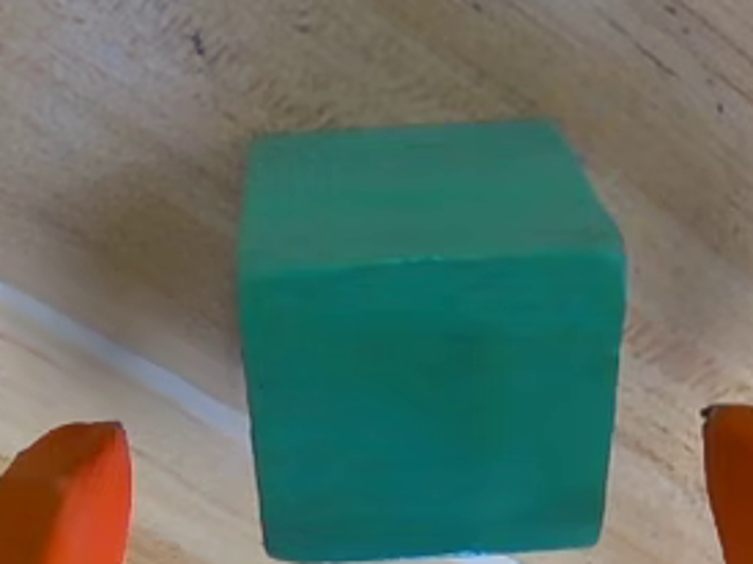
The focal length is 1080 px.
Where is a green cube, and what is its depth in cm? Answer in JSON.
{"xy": [431, 335], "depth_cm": 11.2}
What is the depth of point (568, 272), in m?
0.11
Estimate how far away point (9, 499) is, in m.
0.12
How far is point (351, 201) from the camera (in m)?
0.12
